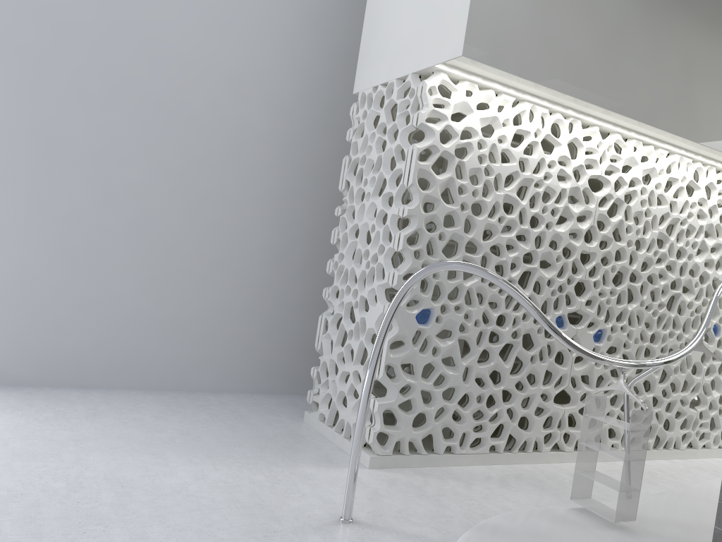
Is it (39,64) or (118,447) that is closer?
(118,447)

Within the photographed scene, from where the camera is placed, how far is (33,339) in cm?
566

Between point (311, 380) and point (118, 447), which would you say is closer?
point (118, 447)

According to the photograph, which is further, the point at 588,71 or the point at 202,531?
the point at 588,71

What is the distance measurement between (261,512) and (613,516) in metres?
2.21

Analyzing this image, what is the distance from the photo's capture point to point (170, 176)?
20.1ft

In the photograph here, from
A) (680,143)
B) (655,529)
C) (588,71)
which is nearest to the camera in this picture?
(655,529)

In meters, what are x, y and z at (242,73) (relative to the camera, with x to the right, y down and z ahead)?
(-1.21, -2.02, 6.37)

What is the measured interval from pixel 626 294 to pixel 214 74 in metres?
4.59

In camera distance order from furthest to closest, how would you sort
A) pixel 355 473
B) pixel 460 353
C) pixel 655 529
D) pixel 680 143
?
pixel 680 143 → pixel 460 353 → pixel 655 529 → pixel 355 473

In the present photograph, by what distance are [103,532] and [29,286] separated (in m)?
3.17

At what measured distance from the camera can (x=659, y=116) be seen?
547 centimetres

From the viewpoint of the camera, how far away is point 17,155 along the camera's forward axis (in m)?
5.48

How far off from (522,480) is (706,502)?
1.36m

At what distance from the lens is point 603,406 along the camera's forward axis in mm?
4255

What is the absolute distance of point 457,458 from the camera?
205 inches

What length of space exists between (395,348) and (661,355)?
316 cm

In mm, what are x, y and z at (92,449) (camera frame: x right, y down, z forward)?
(-1865, 1235, 4336)

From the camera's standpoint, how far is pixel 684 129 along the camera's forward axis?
564 cm

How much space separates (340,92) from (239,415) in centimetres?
361

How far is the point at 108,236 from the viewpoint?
232 inches

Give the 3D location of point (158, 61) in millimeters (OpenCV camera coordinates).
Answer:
(-1937, -2005, 5976)

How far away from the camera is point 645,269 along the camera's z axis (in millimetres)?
6336
